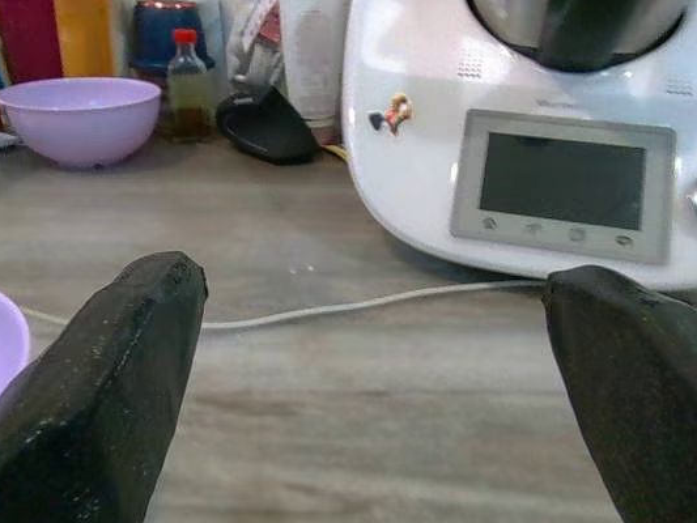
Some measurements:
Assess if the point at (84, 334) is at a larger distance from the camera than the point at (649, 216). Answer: no
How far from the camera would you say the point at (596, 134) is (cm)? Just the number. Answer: 33.4
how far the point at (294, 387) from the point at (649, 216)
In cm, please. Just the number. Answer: 22.8
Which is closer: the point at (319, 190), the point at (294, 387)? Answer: point at (294, 387)
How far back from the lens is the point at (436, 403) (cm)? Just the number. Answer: 24.8
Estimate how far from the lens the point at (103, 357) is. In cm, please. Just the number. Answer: 6.3
